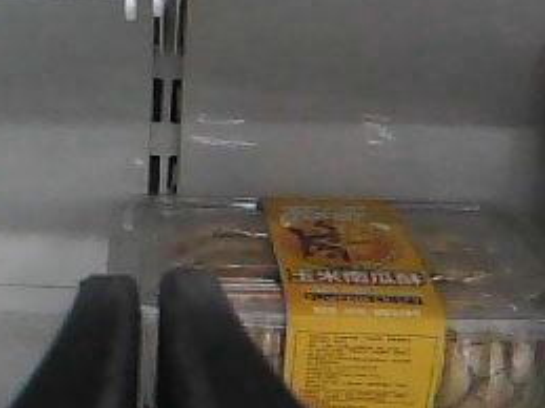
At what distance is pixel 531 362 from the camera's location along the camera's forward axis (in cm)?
53.0

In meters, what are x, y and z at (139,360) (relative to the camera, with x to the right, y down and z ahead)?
(-0.012, 0.015, 0.098)

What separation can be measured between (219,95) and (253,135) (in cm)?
3.3

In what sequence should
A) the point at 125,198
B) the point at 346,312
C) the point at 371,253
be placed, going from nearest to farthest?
1. the point at 346,312
2. the point at 371,253
3. the point at 125,198

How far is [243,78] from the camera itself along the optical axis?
0.626 m

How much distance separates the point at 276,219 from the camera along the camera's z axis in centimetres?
59.5

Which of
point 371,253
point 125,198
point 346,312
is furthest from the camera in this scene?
point 125,198

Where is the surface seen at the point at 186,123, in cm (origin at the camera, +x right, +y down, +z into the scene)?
(-5.2, -4.9, 63.3)

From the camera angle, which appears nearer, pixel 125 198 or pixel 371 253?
pixel 371 253

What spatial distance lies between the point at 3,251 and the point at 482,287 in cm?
29.7

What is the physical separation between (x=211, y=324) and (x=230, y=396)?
1.4 cm

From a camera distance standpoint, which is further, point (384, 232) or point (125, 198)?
point (125, 198)

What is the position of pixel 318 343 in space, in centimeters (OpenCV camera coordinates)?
(2.1, 6.5, 50.2)

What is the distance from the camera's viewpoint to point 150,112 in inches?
24.83

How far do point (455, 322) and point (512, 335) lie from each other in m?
0.030

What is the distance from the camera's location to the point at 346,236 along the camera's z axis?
0.574 meters

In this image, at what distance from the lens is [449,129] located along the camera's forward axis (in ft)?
2.112

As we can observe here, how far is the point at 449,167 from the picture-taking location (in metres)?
0.652

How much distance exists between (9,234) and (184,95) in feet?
0.473

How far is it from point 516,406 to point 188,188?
0.741ft

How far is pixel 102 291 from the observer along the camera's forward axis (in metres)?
0.110

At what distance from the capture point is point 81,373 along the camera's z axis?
0.092 meters
